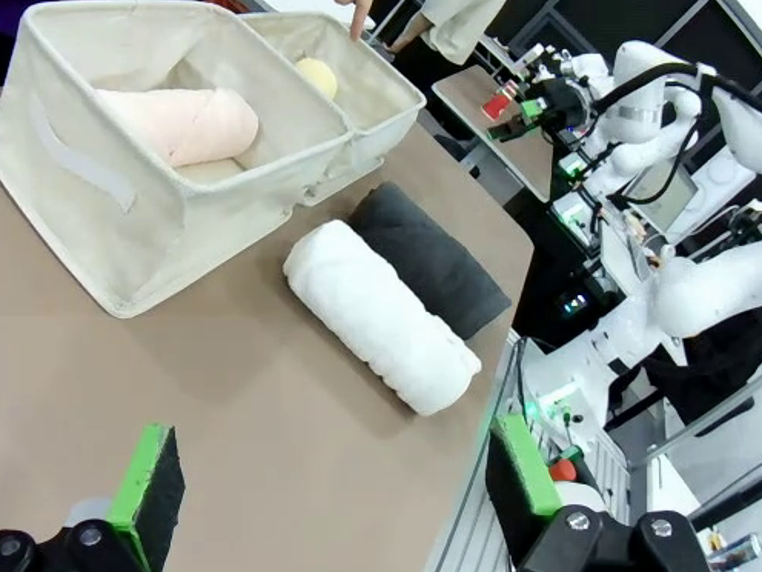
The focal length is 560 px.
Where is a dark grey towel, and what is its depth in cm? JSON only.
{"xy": [452, 285], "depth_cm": 63.9}
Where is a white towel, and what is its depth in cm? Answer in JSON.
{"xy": [349, 286], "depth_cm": 50.4}
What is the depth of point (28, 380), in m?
0.330
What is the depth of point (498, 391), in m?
0.962
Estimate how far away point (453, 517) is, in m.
0.702
